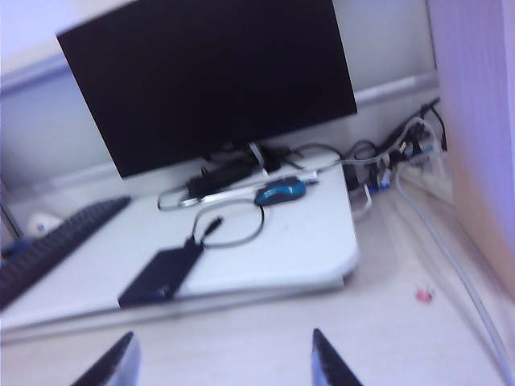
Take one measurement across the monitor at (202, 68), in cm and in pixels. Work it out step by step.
Real size ≈ 53.7 cm
Edges: (85, 101), (339, 31)
Apparent size = √((339 − 85)² + (101 − 31)²) = 263 px
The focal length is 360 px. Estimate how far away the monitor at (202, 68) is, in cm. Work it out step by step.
Depth = focal length × real size ÷ apparent size = 360 × 53.7 ÷ 263 = 73.5 cm
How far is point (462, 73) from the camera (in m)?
0.374
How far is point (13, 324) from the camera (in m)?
0.552
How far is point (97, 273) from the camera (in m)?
0.607
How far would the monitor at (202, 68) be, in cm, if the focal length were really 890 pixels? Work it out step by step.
Depth = focal length × real size ÷ apparent size = 890 × 53.7 ÷ 263 = 181.7 cm
